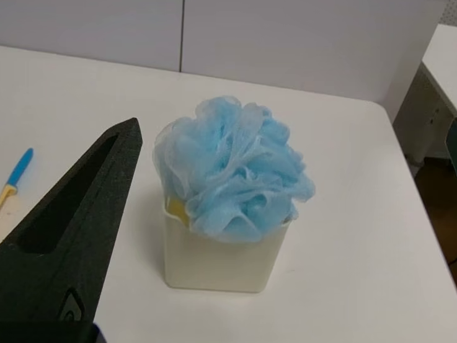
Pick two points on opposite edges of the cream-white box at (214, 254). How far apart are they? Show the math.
True size ≈ 10.8 cm
Opposite edges: (164, 251), (275, 259)
Size in the image = √((275 - 164)² + (259 - 251)²) = 111 px
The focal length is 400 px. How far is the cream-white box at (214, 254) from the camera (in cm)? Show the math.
Depth = focal length · true size / size in the image = 400 · 10.8 / 111 = 38.9 cm
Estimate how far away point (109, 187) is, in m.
0.095
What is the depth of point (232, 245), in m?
0.372
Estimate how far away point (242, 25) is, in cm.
71.0
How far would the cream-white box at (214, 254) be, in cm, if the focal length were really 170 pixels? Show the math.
Depth = focal length · true size / size in the image = 170 · 10.8 / 111 = 16.5 cm
